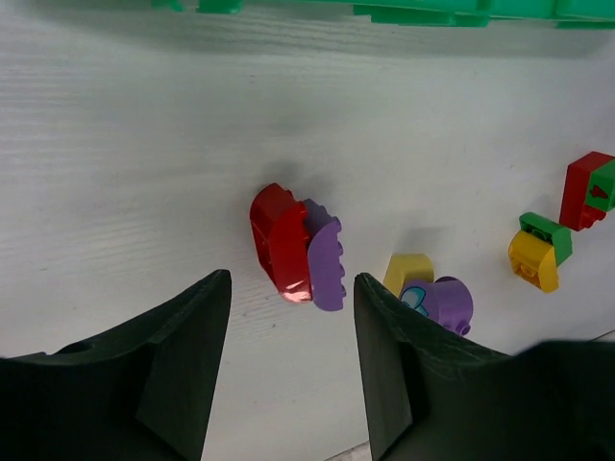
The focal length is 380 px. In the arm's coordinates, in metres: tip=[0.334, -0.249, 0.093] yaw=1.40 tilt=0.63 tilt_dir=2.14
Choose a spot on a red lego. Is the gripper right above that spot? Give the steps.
Red lego: pixel (277, 238)
Going straight down, the gripper lands at: (233, 215)
Gap right in the image ≈ 0.012 m
Gap up in the image ≈ -0.002 m
Image right, in the arm's axes = (cos(yaw), sin(yaw)) = (cos(1.40), sin(1.40)) = (0.170, 0.985)
Image up, in the arm's axes = (-sin(yaw), cos(yaw)) = (-0.985, 0.170)
Move = gap right × image right + gap up × image up = 0.012 × (0.170, 0.985) + (-0.002) × (-0.985, 0.170) = (0.004, 0.011) m
Target = tip + move = (0.334, -0.249) + (0.004, 0.011) = (0.338, -0.238) m
Distance to move = √(0.004² + 0.011²) = 0.012 m
Lined up (within 0.02 m)? 0.012 < 0.02, so yes
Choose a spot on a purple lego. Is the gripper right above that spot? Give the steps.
Purple lego: pixel (327, 254)
Going straight down, the gripper lands at: (233, 215)
Gap right in the image ≈ 0.040 m
Gap up in the image ≈ -0.019 m
Image right, in the arm's axes = (cos(yaw), sin(yaw)) = (cos(1.40), sin(1.40)) = (0.170, 0.985)
Image up, in the arm's axes = (-sin(yaw), cos(yaw)) = (-0.985, 0.170)
Move = gap right × image right + gap up × image up = 0.040 × (0.170, 0.985) + (-0.019) × (-0.985, 0.170) = (0.026, 0.036) m
Target = tip + move = (0.334, -0.249) + (0.026, 0.036) = (0.360, -0.213) m
Distance to move = √(0.026² + 0.036²) = 0.044 m
Lined up (within 0.02 m)? 0.044 ≥ 0.02, so no
